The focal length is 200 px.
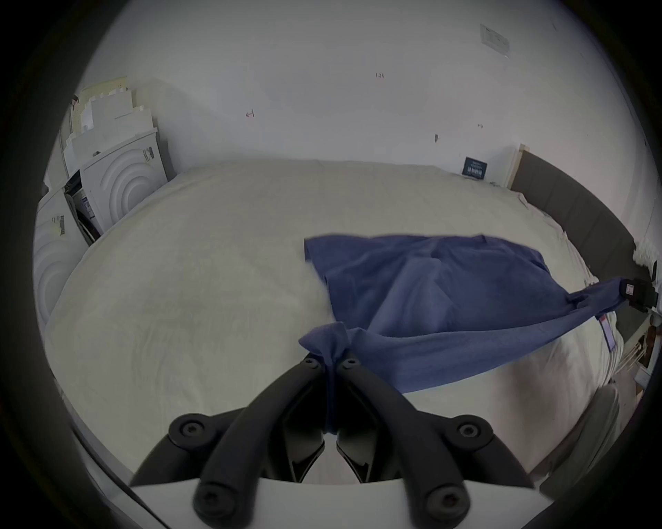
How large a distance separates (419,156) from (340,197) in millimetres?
719

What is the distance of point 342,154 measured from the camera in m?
0.924

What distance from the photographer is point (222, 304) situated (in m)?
0.268

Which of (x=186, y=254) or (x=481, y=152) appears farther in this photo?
(x=481, y=152)

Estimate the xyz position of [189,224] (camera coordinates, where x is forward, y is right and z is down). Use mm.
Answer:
(424, -379, -109)

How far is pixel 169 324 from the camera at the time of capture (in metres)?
0.231

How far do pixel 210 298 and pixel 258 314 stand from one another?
9.2cm

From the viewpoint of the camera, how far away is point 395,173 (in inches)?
29.31

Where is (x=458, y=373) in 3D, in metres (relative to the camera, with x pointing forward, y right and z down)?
(0.163, 0.138, 0.119)

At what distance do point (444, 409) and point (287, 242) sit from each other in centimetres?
37.2

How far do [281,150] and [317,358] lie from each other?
1.085 meters

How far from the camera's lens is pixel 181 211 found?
47.5 cm

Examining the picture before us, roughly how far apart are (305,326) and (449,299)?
21.1 centimetres

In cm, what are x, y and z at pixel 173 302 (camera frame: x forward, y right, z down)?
(25.9, -27.0, 6.5)

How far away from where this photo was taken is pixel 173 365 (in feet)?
0.617

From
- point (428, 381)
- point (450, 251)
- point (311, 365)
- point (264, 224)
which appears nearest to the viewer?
point (311, 365)

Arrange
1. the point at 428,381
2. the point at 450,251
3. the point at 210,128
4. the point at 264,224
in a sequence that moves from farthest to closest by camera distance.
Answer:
the point at 210,128
the point at 264,224
the point at 450,251
the point at 428,381

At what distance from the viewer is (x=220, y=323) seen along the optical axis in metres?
0.246

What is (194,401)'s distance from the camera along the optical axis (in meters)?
0.163

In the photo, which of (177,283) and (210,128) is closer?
(177,283)

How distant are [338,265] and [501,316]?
0.951 ft

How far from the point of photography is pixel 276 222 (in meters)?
0.423

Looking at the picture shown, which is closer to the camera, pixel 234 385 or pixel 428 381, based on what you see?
pixel 428 381
